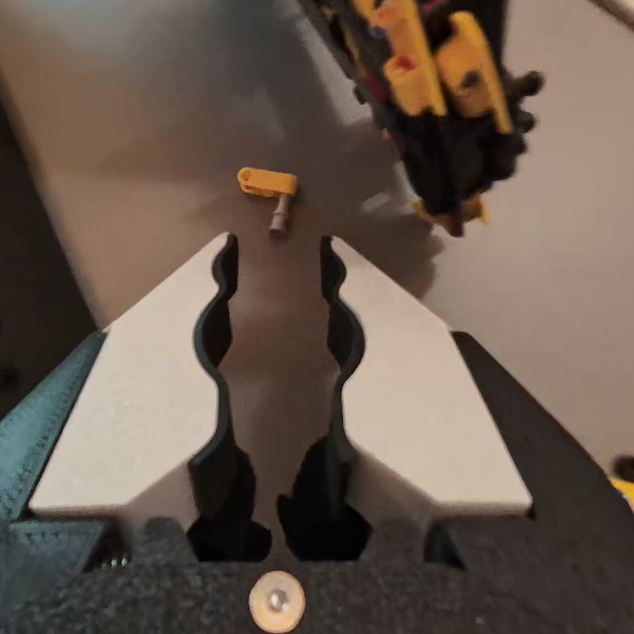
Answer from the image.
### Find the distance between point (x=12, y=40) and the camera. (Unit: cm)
Roughly 19.8 cm from the viewpoint.

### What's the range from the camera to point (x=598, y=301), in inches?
Approximately 6.7 in.

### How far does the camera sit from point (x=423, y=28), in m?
Estimated at 0.078 m.

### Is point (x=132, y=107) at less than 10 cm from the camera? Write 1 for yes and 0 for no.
0

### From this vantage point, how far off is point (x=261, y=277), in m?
About 0.175 m from the camera.

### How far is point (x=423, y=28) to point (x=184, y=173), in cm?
The distance is about 12.9 cm.

